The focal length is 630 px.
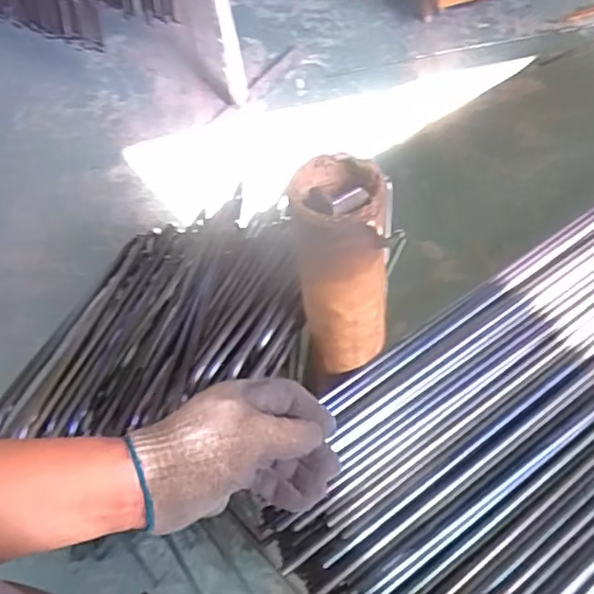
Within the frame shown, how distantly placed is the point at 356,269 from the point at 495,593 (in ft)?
1.027

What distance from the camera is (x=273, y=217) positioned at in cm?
81.6

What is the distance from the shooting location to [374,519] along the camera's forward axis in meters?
0.618

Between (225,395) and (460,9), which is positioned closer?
(225,395)

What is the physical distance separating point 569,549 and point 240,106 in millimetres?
1991

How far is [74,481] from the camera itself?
1.375ft

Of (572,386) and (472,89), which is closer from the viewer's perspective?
(572,386)

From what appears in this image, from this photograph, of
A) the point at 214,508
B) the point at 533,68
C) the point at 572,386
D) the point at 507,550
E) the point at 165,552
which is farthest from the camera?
the point at 533,68

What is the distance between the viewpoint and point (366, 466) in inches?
25.82

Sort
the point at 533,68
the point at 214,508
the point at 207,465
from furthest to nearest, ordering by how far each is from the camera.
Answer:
1. the point at 533,68
2. the point at 214,508
3. the point at 207,465

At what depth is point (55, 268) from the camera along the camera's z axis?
2004 millimetres

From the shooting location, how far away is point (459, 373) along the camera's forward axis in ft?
2.269

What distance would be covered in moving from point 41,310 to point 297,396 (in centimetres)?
157.9

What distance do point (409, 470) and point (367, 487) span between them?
4.7 cm

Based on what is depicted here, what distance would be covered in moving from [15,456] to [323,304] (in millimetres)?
302

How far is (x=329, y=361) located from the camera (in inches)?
27.87

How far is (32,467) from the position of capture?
41.9cm

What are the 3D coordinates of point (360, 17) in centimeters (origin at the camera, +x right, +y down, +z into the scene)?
(25.6, -111.8, 244.7)

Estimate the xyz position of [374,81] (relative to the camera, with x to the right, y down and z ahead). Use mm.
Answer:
(290, -799, 2271)

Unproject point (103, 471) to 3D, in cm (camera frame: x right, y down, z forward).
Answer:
(-12.2, 11.1, 42.1)

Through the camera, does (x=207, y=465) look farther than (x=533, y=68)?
No

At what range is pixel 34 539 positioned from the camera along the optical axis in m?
0.428

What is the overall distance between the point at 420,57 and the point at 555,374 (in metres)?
1.892
